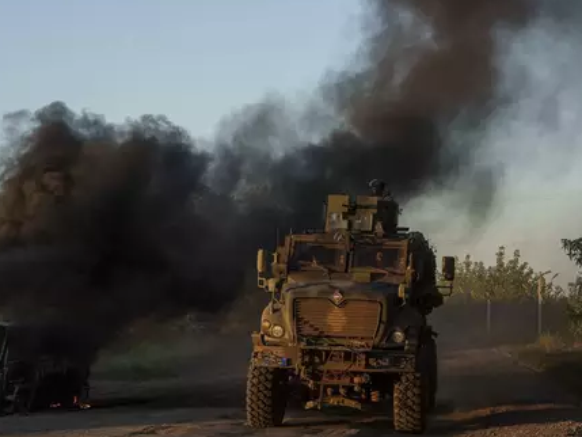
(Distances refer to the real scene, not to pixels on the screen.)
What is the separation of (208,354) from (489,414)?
83.4ft

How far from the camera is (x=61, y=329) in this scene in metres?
21.3

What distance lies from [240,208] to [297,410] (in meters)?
8.63

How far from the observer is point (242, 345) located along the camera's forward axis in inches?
1768

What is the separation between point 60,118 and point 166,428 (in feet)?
39.8

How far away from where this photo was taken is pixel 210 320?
32.2 m

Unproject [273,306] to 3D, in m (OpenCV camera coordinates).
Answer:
(-0.27, 1.33, 15.28)

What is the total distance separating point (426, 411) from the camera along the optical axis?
1493cm

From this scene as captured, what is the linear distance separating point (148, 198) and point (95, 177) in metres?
1.52

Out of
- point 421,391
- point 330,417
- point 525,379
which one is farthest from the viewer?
point 525,379

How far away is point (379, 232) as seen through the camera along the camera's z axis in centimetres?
1642

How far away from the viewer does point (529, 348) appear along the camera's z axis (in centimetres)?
4498

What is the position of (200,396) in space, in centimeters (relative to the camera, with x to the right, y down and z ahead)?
(-212, 415, 2342)

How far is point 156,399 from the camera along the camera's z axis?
916 inches

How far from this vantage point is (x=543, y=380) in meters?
27.9

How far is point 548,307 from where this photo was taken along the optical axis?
6461cm

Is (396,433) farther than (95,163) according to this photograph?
No

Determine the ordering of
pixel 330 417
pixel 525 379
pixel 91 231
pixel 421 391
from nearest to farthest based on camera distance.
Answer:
pixel 421 391, pixel 330 417, pixel 91 231, pixel 525 379

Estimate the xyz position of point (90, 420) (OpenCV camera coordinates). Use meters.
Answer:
(-3.33, 3.35, 16.65)

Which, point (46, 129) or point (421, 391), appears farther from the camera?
point (46, 129)

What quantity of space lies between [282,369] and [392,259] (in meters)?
2.49

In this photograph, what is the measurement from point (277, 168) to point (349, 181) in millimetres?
2210

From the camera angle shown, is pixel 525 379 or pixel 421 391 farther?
pixel 525 379
